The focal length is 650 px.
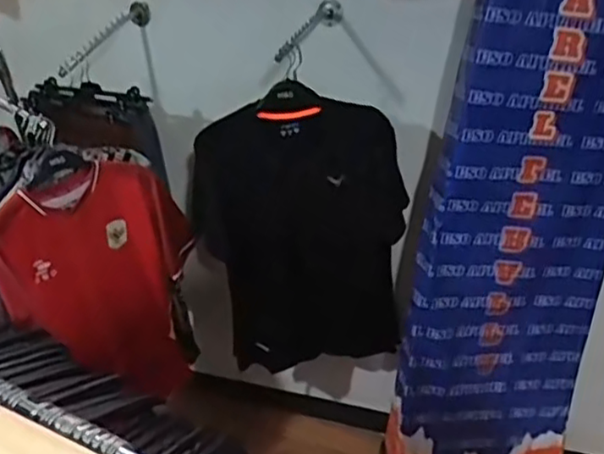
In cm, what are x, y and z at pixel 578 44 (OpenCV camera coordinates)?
(49.7, -32.8, 116.4)

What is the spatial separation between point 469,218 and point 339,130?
0.333 meters

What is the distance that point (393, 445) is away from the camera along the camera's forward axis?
150.6 cm

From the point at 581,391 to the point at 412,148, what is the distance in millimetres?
760

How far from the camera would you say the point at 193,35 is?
1725 mm

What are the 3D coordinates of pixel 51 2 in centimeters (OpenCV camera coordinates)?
(-66.8, -59.8, 172.3)

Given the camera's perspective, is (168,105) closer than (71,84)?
No

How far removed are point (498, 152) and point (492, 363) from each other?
494mm

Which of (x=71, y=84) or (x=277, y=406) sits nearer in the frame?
(x=71, y=84)

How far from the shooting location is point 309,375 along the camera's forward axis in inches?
74.57

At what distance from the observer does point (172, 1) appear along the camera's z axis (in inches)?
65.84

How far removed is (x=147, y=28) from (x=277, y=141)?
609 mm

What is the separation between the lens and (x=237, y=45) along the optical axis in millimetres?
1716

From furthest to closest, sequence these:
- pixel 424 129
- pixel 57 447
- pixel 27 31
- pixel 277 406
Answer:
pixel 277 406 → pixel 27 31 → pixel 424 129 → pixel 57 447

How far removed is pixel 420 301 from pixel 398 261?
8.34 inches

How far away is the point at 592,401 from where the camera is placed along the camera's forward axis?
65.04 inches

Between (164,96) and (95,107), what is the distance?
0.315 meters

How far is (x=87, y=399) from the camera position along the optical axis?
107.7cm

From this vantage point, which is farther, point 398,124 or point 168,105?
point 168,105

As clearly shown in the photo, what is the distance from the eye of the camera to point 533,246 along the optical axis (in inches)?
53.46

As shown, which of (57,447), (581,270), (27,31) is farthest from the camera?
(27,31)

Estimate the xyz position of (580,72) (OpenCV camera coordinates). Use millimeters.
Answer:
(518, -287, 1203)

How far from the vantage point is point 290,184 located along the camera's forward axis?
1429 mm
